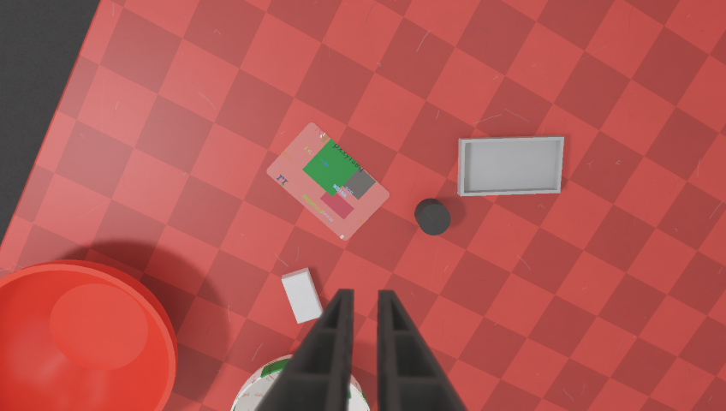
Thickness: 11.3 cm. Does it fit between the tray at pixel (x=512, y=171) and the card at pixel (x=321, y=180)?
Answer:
nope
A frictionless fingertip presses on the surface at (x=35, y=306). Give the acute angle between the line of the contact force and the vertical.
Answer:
45 deg
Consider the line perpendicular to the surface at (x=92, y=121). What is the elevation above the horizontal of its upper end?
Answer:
90 deg
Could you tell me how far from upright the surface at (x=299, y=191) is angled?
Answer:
90 deg
